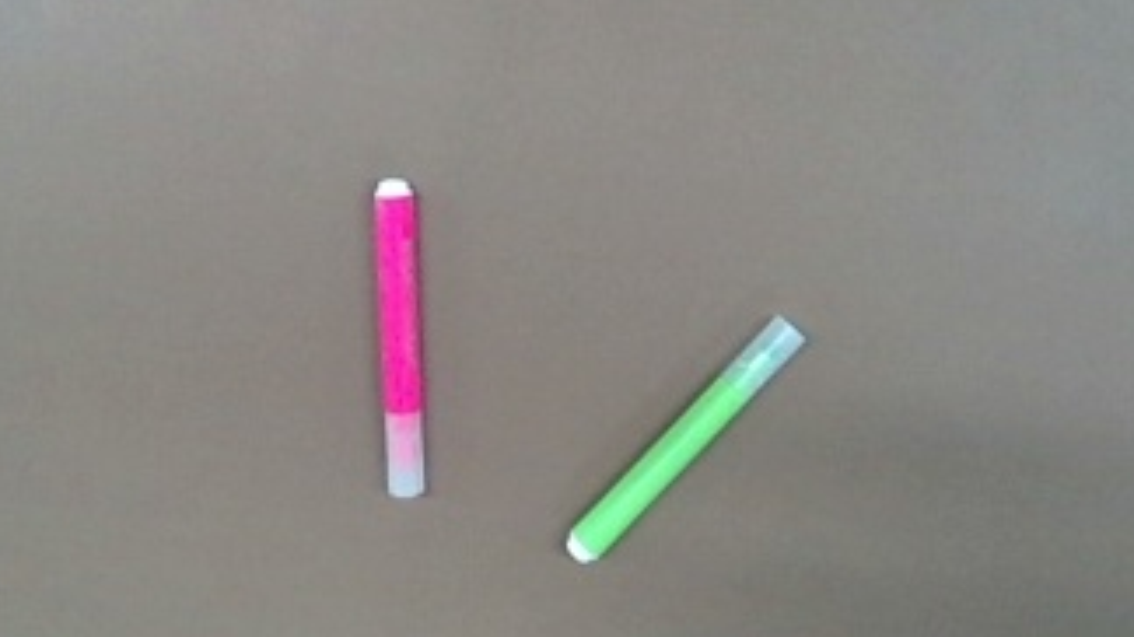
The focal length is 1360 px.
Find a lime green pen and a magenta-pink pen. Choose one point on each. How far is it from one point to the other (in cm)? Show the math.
Lime green pen: at (712, 411), depth ≈ 55.9 cm
Magenta-pink pen: at (393, 201), depth ≈ 55.9 cm
Difference across the image ≈ 15.7 cm
Depth difference = 55.9 - 55.9 = 0.0 cm
Straight-line distance = √(difference across the image² + depth difference²) = √(15.7² + 0.0²) = 15.7 cm
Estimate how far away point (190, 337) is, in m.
0.580
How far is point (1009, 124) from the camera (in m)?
0.553
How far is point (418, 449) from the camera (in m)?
0.571
